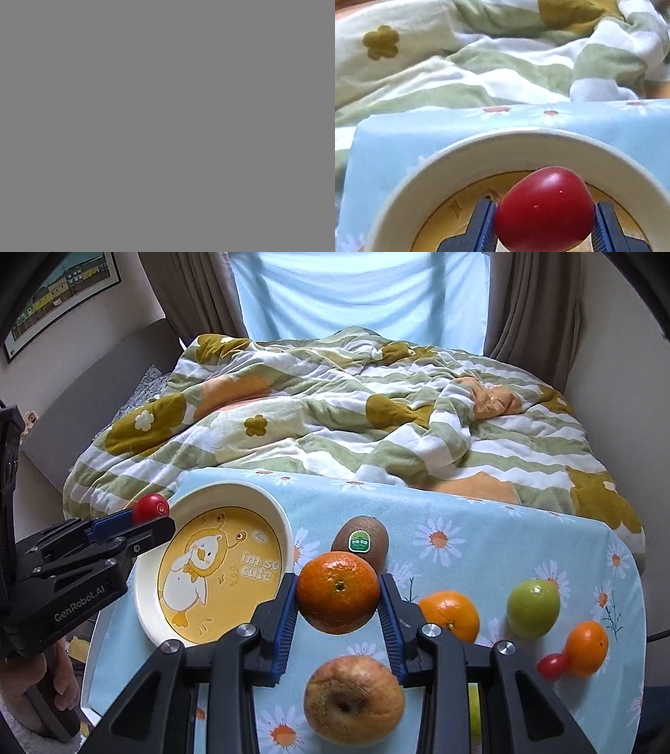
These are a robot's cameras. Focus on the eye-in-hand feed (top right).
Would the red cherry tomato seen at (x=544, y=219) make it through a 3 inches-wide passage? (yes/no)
Yes
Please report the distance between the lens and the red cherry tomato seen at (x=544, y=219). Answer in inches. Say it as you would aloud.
Four inches
